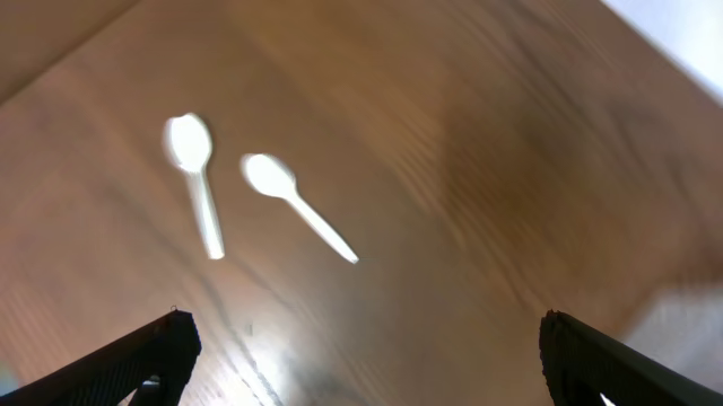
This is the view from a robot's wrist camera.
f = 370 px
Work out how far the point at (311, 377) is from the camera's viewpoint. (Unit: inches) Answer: Approx. 15.1in
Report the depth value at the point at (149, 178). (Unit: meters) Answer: Approx. 0.424m
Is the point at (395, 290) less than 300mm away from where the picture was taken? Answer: No
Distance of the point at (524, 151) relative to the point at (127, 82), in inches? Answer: Approx. 19.2in
